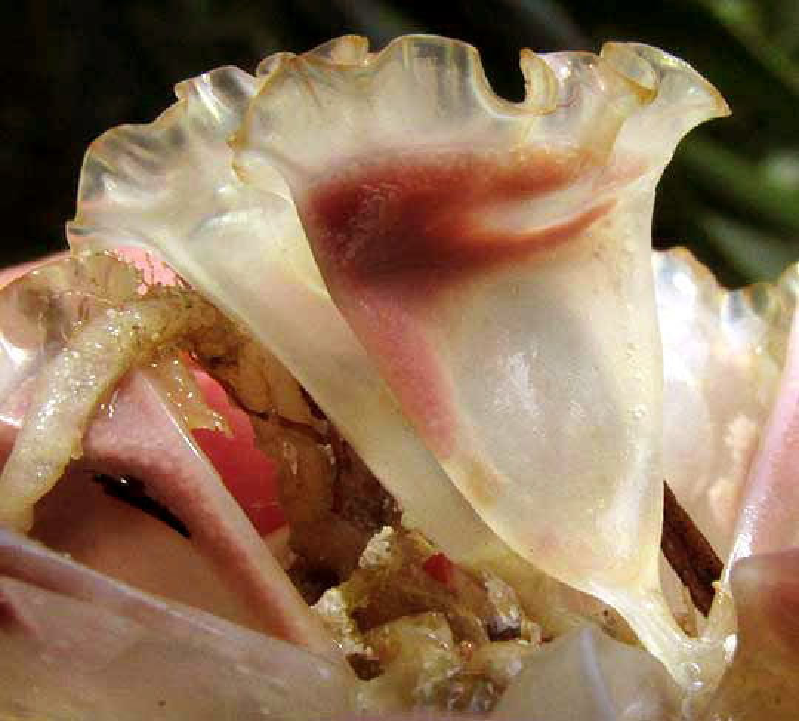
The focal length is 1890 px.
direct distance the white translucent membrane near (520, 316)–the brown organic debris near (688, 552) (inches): 0.6
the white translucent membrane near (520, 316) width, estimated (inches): 0.7
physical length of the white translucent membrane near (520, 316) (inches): 1.1
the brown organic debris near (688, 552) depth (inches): 3.4
